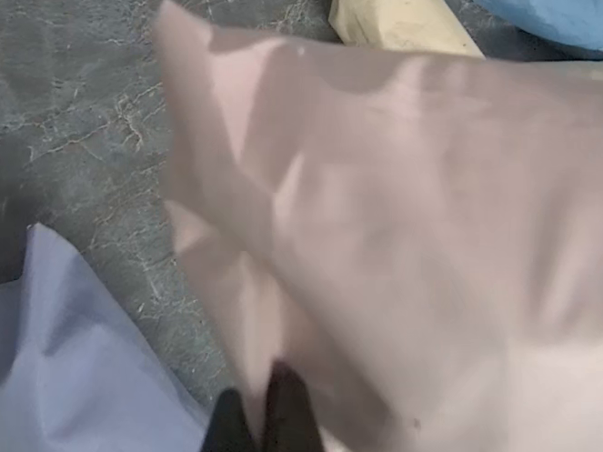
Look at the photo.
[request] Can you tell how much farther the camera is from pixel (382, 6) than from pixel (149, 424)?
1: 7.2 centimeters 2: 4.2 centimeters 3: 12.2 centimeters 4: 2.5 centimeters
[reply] 1
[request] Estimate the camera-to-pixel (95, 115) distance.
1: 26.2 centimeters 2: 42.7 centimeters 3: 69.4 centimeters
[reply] 1
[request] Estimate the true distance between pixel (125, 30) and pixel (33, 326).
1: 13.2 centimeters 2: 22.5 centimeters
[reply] 1
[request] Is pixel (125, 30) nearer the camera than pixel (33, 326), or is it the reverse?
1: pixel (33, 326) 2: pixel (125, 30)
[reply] 1
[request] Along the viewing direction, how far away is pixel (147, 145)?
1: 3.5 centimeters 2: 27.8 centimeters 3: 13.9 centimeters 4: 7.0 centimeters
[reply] 2
